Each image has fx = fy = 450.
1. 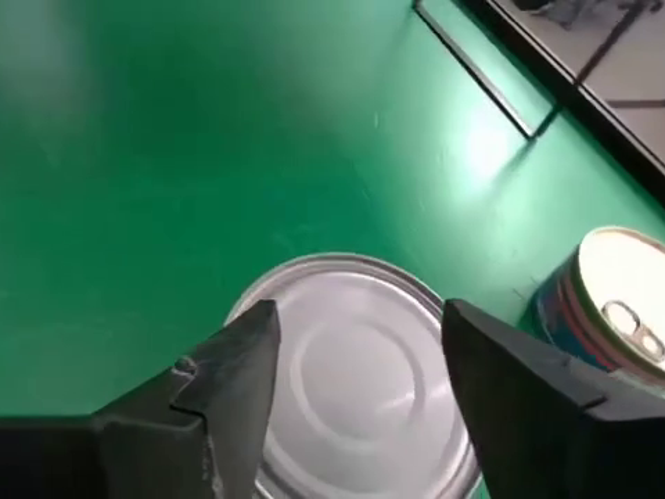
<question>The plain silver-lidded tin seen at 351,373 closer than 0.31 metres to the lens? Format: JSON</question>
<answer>{"value": true}</answer>
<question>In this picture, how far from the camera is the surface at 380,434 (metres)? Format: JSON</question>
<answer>{"value_m": 0.135}</answer>
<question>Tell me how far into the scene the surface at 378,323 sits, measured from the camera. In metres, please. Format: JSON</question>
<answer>{"value_m": 0.154}</answer>
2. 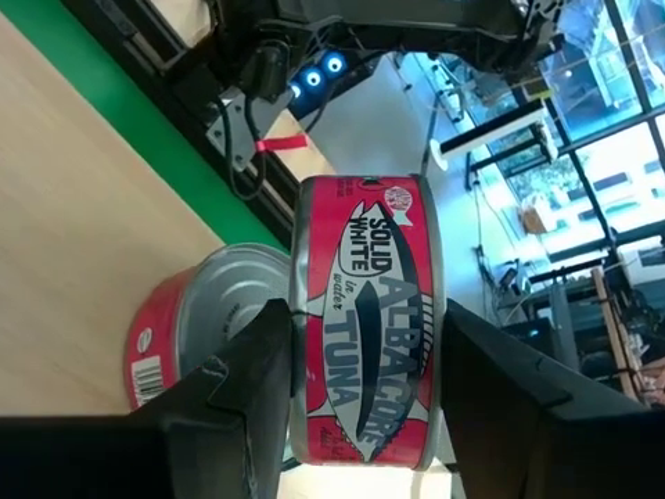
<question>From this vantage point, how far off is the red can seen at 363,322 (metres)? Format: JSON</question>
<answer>{"value_m": 0.097}</answer>
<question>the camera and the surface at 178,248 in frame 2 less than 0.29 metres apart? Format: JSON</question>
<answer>{"value": true}</answer>
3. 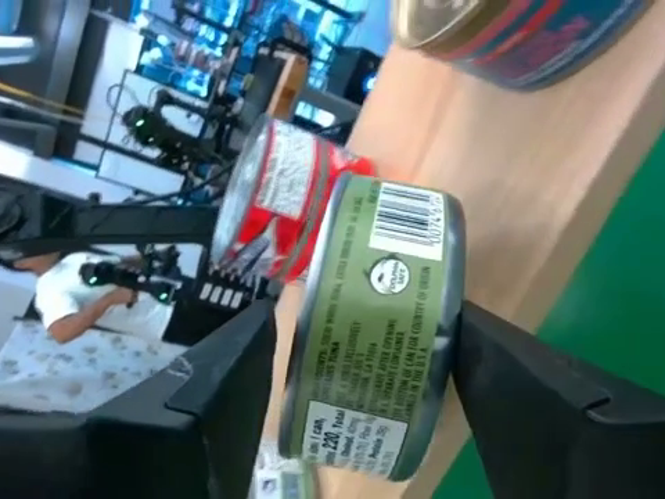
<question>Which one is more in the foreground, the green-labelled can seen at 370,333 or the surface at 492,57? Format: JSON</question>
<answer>{"value": "green-labelled can seen at 370,333"}</answer>
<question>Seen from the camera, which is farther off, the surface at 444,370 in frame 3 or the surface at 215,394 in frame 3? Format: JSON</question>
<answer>{"value": "surface at 444,370 in frame 3"}</answer>
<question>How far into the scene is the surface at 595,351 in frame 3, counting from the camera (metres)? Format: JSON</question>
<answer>{"value_m": 0.263}</answer>
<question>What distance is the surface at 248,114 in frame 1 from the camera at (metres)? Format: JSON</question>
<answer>{"value_m": 0.301}</answer>
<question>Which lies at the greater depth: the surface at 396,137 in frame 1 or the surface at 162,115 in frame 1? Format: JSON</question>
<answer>{"value": "surface at 396,137 in frame 1"}</answer>
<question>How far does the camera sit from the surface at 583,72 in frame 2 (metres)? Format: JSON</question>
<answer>{"value_m": 3.750}</answer>
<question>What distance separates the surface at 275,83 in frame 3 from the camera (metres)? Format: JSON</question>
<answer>{"value_m": 1.443}</answer>
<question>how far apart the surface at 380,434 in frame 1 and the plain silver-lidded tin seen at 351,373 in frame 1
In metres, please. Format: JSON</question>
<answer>{"value_m": 0.020}</answer>
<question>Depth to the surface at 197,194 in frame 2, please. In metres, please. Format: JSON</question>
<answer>{"value_m": 0.408}</answer>
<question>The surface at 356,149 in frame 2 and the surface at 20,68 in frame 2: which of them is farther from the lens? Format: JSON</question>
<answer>{"value": "surface at 356,149 in frame 2"}</answer>
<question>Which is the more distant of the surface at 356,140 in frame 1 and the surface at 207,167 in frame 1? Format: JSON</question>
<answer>{"value": "surface at 356,140 in frame 1"}</answer>
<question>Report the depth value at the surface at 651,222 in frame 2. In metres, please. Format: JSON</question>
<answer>{"value_m": 3.994}</answer>
